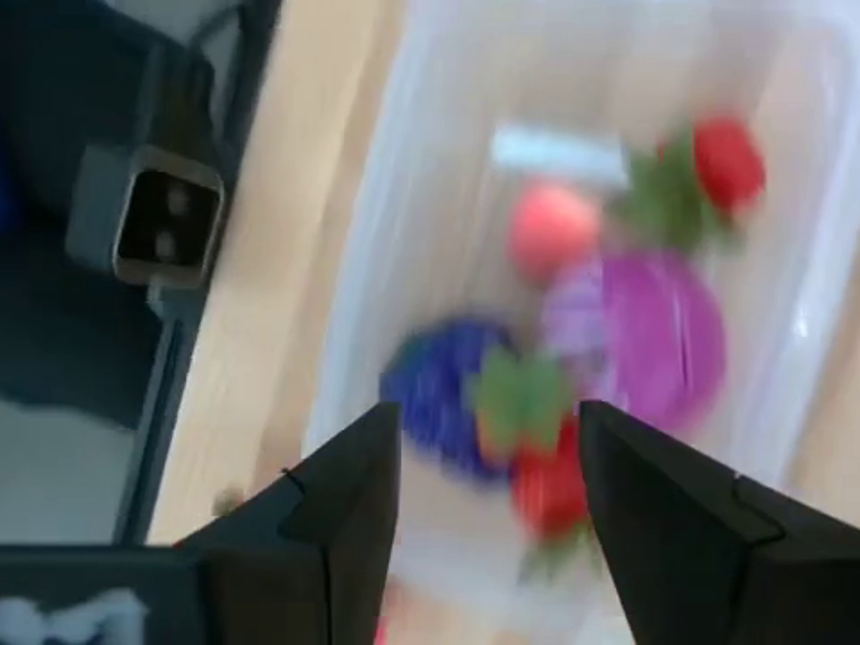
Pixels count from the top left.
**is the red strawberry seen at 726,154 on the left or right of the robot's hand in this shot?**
right

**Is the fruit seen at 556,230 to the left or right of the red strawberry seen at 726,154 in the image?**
left

